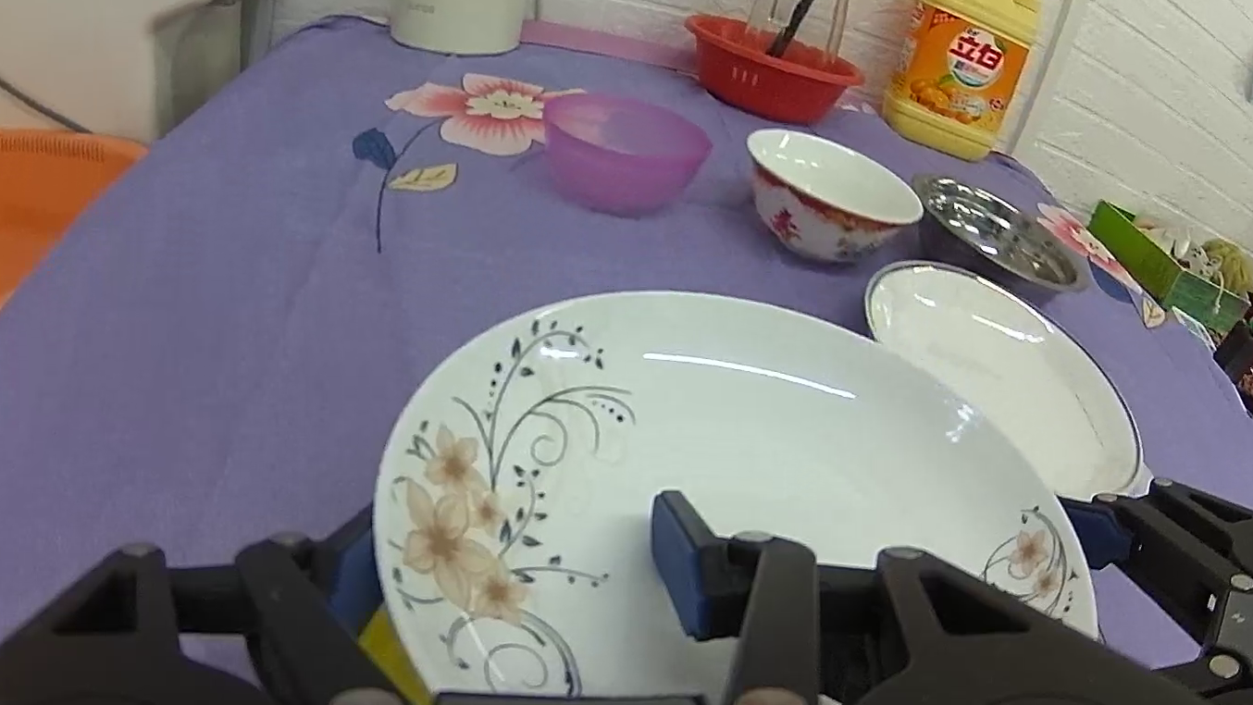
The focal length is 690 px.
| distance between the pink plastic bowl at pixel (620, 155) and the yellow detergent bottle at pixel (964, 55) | 520 mm. |
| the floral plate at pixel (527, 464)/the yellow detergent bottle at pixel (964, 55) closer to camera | The floral plate. |
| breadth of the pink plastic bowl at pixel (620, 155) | 86 mm. |
